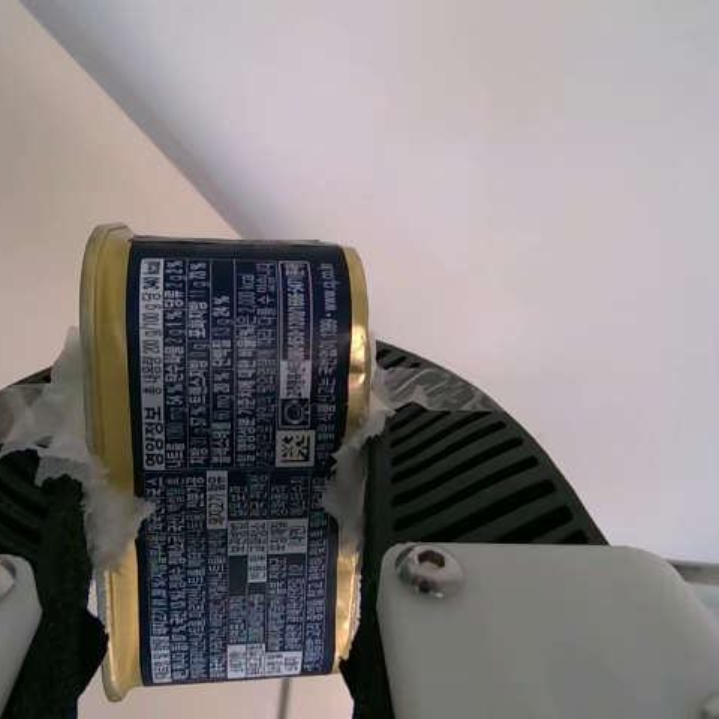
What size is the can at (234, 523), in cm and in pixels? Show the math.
True size ≈ 8.2 cm
Edge pixels: (220, 240), (243, 677)
Size in pixels = sqrt((243 - 220)^2 + (677 - 240)^2) = 438 px
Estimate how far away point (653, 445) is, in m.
0.815
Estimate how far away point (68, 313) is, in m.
0.436
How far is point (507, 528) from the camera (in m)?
0.080
